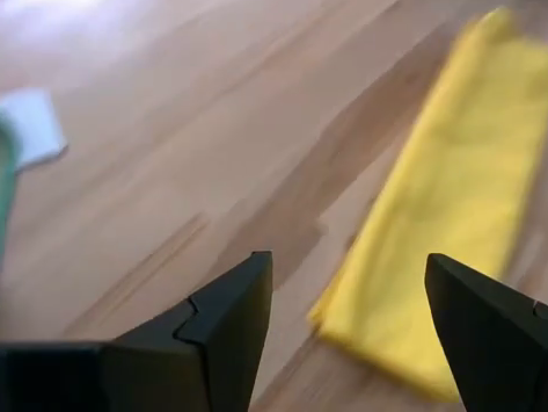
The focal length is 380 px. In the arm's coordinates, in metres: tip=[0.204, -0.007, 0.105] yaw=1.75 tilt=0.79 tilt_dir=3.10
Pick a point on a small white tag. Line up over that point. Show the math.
Small white tag: pixel (24, 106)
Where the gripper would land: (298, 321)
Gap right in the image ≈ -0.171 m
Gap up in the image ≈ 0.119 m
Image right, in the arm's axes = (cos(yaw), sin(yaw)) = (cos(1.75), sin(1.75)) = (-0.178, 0.984)
Image up, in the arm's axes = (-sin(yaw), cos(yaw)) = (-0.984, -0.178)
Move = gap right × image right + gap up × image up = -0.171 × (-0.178, 0.984) + 0.119 × (-0.984, -0.178) = (-0.087, -0.189) m
New position = tip + move = (0.204, -0.007) + (-0.087, -0.189) = (0.117, -0.196) m
Distance to move = √((-0.087)² + (-0.189)²) = 0.208 m
Lined up before moving (within 0.02 m)? 0.208 ≥ 0.02, so no
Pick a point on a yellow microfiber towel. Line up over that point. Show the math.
Yellow microfiber towel: pixel (450, 204)
Where the gripper would land: (298, 321)
Gap right in the image ≈ 0.100 m
Gap up in the image ≈ 0.076 m
Image right, in the arm's axes = (cos(yaw), sin(yaw)) = (cos(1.75), sin(1.75)) = (-0.178, 0.984)
Image up, in the arm's axes = (-sin(yaw), cos(yaw)) = (-0.984, -0.178)
Move = gap right × image right + gap up × image up = 0.100 × (-0.178, 0.984) + 0.076 × (-0.984, -0.178) = (-0.093, 0.085) m
New position = tip + move = (0.204, -0.007) + (-0.093, 0.085) = (0.111, 0.078) m
Distance to move = √((-0.093)² + 0.085²) = 0.126 m
Lined up before moving (within 0.02 m)? 0.126 ≥ 0.02, so no
